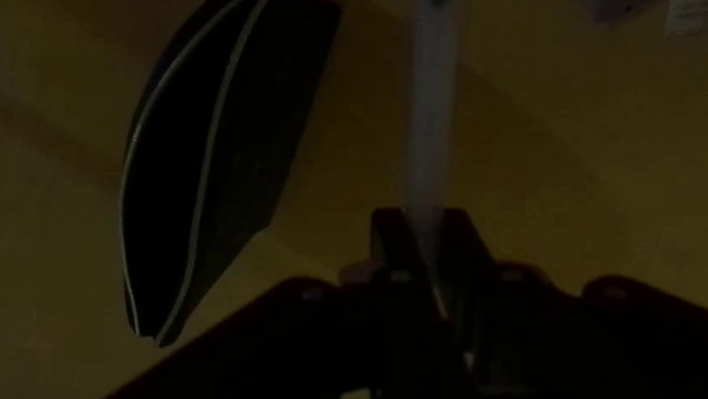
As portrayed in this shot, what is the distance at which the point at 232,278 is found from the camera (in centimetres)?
46.9

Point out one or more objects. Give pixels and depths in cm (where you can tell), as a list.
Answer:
- pen [433,99]
- black pouch [268,116]: 27.6 cm

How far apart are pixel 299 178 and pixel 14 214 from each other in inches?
9.81

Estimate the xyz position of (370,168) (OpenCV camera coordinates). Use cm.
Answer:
(1.0, -1.9, 37.3)

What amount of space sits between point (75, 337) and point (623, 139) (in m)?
0.500

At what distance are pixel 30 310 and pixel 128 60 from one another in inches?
12.74

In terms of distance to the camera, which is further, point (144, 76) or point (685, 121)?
point (144, 76)

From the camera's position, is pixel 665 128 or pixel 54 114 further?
pixel 54 114

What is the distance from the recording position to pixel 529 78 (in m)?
0.317

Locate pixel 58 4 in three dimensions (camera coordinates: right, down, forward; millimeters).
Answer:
(-167, -110, 340)

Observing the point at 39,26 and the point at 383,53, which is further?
the point at 39,26

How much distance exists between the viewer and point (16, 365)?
25.23 inches

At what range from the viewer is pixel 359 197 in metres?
0.391

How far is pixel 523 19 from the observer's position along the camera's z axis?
297 mm

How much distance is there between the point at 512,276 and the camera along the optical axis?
0.431 ft

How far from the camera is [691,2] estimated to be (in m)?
0.279

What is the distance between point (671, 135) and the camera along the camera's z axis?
326 millimetres

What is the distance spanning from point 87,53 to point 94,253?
0.189 metres
